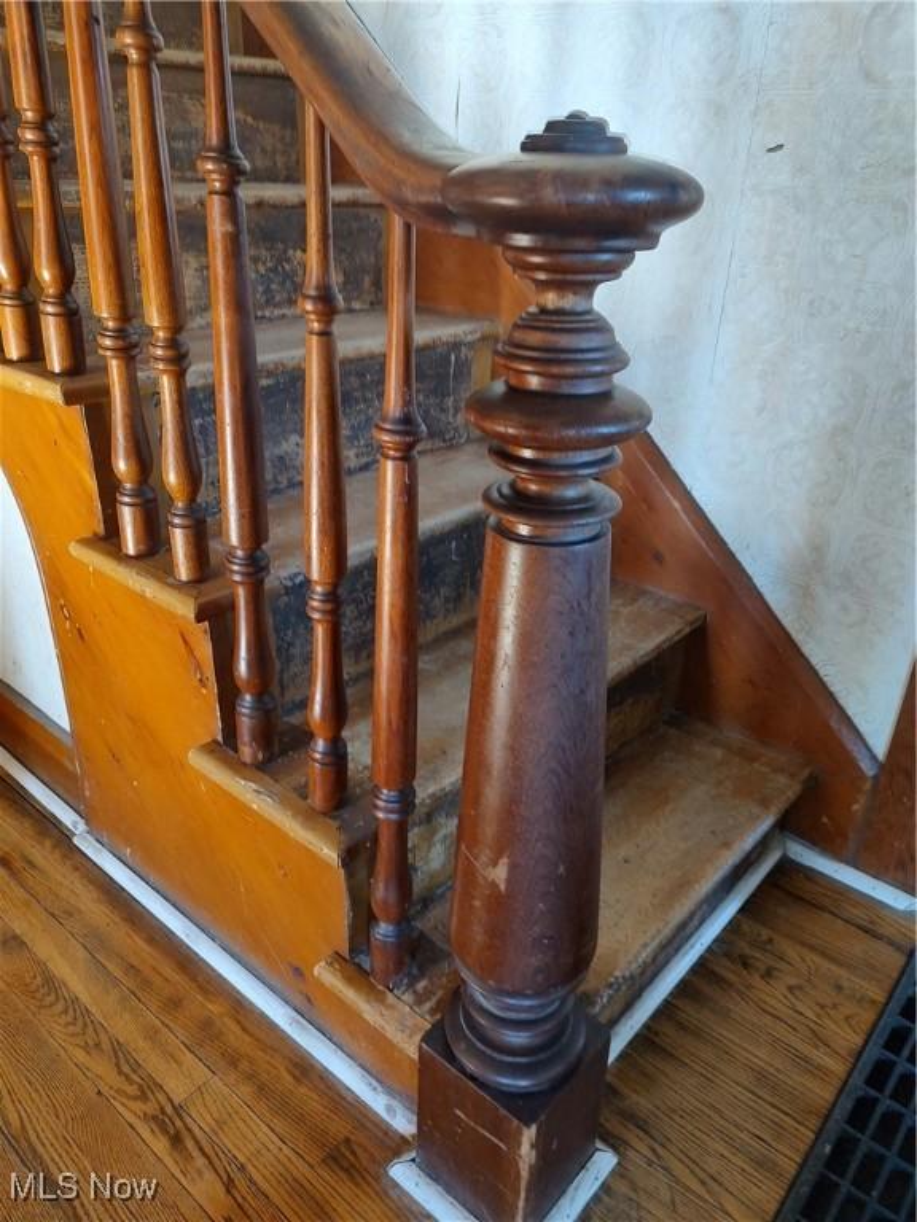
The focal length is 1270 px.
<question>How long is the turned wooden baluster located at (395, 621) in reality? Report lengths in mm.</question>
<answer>664mm</answer>
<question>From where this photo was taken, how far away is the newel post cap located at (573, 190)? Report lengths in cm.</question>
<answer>85.1cm</answer>
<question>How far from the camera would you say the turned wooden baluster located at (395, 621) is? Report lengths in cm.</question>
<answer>109.4cm</answer>
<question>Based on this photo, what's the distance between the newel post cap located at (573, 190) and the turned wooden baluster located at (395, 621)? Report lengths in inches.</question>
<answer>15.8in</answer>
